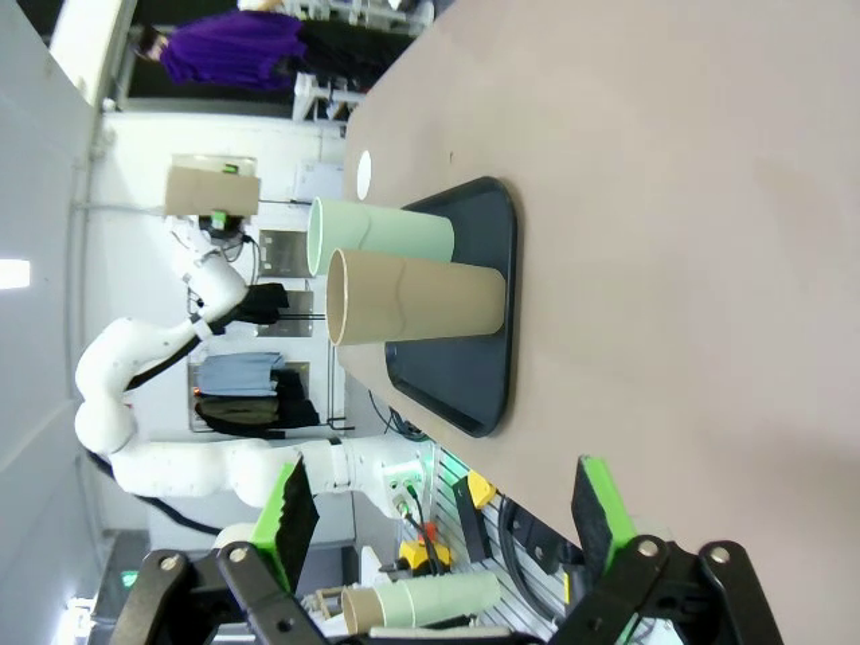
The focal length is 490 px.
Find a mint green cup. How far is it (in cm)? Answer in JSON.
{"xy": [341, 225], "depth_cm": 48.6}
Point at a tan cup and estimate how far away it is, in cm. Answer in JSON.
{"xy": [383, 296], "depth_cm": 39.2}
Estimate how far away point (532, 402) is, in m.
0.42
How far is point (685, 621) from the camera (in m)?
0.09
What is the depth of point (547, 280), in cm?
40.2
